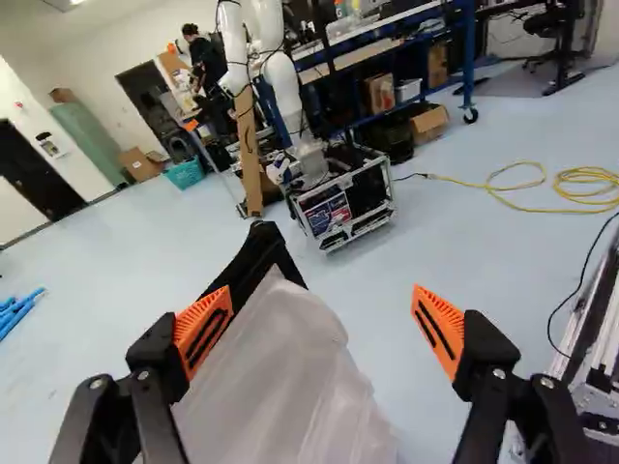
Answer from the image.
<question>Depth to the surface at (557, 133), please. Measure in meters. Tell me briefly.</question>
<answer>The estimated depth of the surface at (557, 133) from the camera is 1.652m.</answer>
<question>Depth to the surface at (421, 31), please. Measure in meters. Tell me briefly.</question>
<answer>The estimated depth of the surface at (421, 31) from the camera is 1.755m.</answer>
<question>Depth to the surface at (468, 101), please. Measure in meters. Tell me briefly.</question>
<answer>The estimated depth of the surface at (468, 101) from the camera is 2.127m.</answer>
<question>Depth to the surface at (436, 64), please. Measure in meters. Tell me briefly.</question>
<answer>The estimated depth of the surface at (436, 64) from the camera is 1.939m.</answer>
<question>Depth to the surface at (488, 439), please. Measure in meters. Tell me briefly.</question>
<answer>The estimated depth of the surface at (488, 439) from the camera is 0.080m.</answer>
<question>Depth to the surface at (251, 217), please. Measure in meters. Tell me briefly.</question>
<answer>The estimated depth of the surface at (251, 217) from the camera is 2.162m.</answer>
